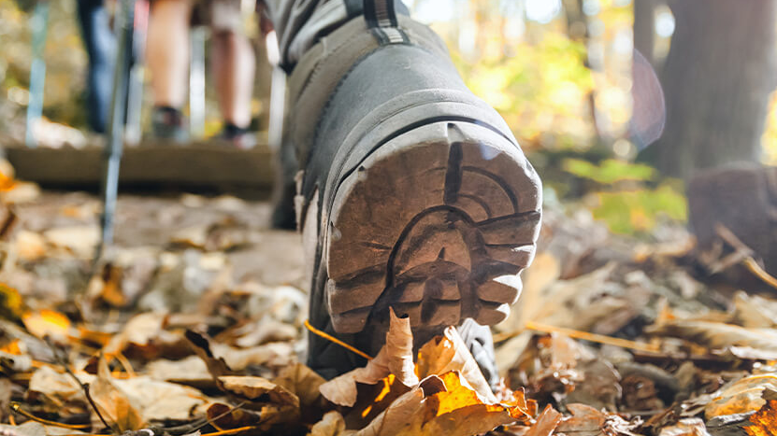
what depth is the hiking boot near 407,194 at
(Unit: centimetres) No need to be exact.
35 centimetres
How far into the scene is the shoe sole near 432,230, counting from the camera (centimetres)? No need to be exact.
36 centimetres
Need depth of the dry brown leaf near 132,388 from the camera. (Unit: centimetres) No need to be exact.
45 centimetres
